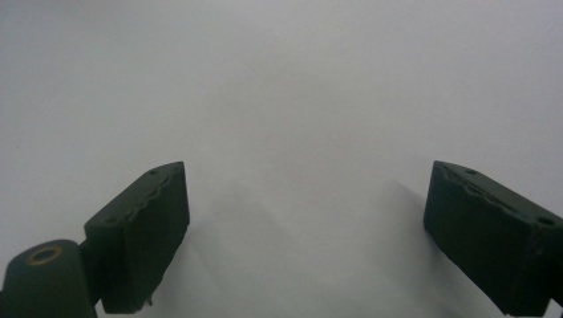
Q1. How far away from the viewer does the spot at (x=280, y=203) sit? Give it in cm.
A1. 10.6 centimeters

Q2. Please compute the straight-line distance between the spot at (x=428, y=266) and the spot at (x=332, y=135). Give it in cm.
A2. 5.8 centimeters

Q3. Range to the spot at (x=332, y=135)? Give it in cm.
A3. 11.9 centimeters

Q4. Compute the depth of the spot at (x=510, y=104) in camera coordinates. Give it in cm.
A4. 12.3 centimeters

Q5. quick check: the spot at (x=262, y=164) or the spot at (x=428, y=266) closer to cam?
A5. the spot at (x=428, y=266)

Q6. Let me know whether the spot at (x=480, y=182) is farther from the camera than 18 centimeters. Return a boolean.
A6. false

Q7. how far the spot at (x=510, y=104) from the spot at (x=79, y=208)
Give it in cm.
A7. 17.5 centimeters

